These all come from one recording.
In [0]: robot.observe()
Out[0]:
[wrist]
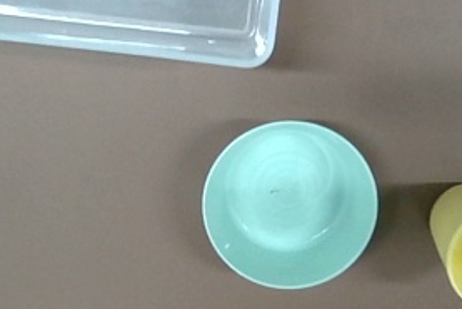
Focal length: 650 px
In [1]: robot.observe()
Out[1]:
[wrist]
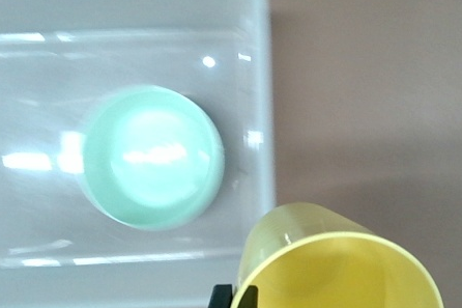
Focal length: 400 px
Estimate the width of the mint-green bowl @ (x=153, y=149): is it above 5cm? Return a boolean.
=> true
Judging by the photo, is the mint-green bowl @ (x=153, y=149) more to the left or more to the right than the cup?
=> left
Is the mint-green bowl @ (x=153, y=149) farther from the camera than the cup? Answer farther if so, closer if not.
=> farther
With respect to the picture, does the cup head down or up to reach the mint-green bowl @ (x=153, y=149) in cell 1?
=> up
